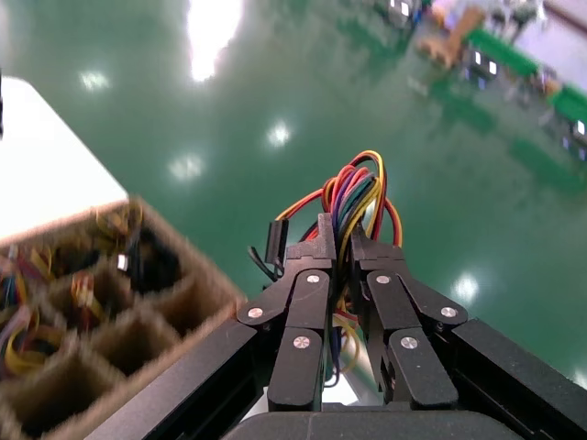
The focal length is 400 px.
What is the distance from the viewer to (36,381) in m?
0.458

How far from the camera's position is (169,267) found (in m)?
0.631

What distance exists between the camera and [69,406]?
0.530 meters

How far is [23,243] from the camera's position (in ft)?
1.798

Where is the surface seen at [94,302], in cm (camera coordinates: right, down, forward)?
(-24.7, 10.2, 50.7)

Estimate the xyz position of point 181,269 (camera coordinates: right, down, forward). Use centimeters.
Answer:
(-17.5, 7.8, 63.5)

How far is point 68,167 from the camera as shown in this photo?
1.005 m

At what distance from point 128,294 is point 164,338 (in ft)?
0.273

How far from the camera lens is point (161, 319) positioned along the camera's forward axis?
58.6cm

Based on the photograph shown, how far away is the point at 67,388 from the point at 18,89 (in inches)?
38.40

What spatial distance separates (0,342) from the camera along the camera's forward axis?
43.4 centimetres

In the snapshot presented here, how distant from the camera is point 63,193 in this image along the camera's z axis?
0.947 metres

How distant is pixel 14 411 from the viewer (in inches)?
17.77

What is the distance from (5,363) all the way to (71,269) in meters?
0.178

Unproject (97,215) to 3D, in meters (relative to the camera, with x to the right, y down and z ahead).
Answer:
(-0.292, -0.006, 0.612)

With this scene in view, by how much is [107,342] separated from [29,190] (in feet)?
1.887
